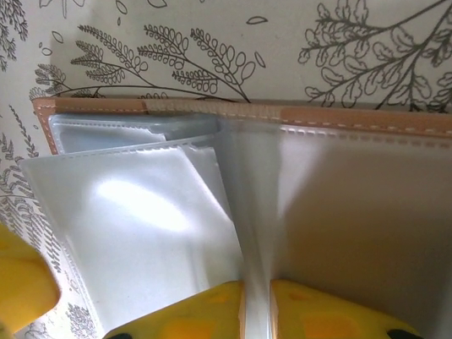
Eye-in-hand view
Move the jaws to point at the holder at (361,123): how far each way, in centimeters?
Answer:
2.0 cm to the right / 5.2 cm up.
From where this photo was taken, how far away is the holder at (361,123), in centimeters?
Answer:
6.6 cm.
